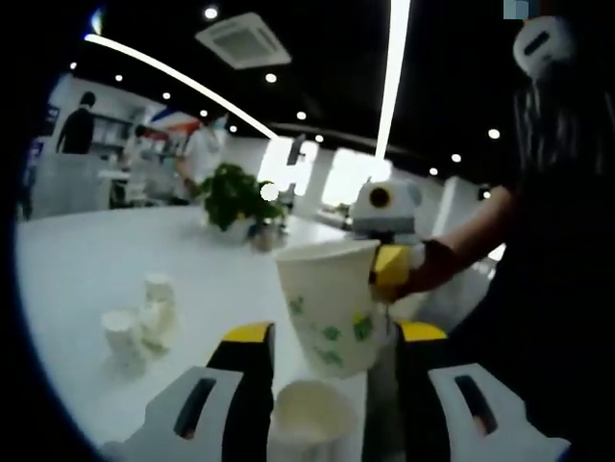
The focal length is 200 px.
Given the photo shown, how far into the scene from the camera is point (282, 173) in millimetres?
5518

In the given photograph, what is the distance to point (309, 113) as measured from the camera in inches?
159.72

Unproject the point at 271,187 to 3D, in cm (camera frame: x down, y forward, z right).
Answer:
(-19.8, 78.5, -23.1)

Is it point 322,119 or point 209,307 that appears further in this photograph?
point 322,119

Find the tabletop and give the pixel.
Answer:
[86, 260]

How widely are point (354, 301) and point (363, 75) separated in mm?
3306

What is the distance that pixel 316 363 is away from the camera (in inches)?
4.43

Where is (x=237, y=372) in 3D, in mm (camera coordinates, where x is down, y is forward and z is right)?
(53, 62, -36)

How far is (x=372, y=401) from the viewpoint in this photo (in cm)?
23.5

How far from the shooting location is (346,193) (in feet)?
17.826

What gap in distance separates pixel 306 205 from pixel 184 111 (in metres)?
4.465

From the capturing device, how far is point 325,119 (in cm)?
426.4

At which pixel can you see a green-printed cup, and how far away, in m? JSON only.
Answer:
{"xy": [332, 306], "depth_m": 0.104}

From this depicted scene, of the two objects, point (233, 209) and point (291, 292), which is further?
point (233, 209)

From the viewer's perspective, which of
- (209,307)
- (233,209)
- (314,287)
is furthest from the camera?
(233,209)

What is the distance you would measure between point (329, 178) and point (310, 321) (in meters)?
5.606

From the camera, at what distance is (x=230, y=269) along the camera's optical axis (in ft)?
1.788

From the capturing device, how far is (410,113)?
2876 mm

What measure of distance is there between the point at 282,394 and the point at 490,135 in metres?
3.988
